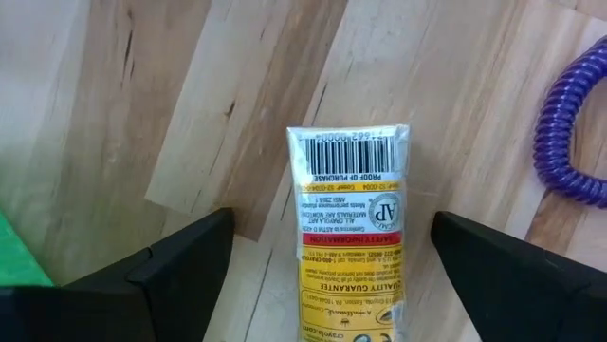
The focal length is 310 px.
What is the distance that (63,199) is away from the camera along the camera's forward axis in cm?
10.4

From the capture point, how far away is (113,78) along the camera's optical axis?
99 millimetres

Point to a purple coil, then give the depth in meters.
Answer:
(553, 133), 0.093 meters

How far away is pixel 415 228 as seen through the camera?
101 millimetres

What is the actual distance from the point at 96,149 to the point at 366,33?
0.096 meters

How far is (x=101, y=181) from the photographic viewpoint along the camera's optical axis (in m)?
0.103

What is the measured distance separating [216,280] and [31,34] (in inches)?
3.88

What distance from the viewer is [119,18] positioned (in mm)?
97

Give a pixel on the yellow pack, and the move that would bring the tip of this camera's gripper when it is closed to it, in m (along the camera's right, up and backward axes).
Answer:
(350,237), offset (0.002, 0.002, 0.026)

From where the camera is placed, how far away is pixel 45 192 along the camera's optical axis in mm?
104

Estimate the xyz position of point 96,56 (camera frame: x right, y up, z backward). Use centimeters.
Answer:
(-6.8, 3.8, -9.8)

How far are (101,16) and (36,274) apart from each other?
8.9 cm

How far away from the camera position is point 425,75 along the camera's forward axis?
9.6 cm

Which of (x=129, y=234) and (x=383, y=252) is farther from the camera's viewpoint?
(x=129, y=234)

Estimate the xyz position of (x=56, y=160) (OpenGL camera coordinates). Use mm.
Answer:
(-84, 4, -102)

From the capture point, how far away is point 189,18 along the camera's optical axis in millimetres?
96
